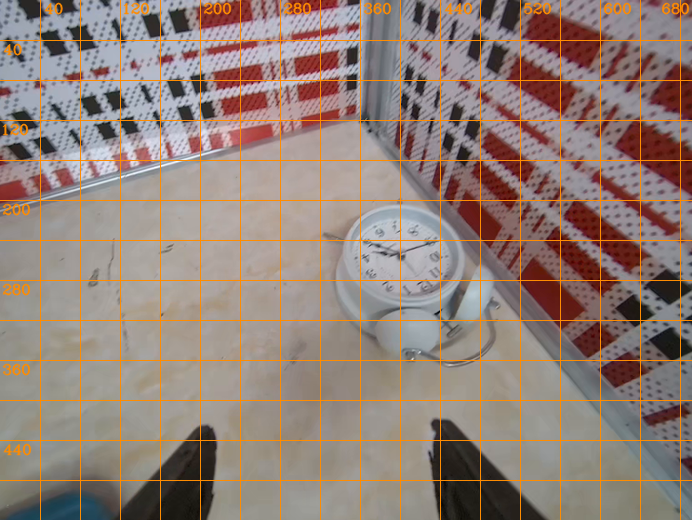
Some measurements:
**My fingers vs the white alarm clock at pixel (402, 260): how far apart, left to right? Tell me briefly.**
Looks like 0.072 m right.

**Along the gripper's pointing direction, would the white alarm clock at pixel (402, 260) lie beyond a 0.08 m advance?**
yes

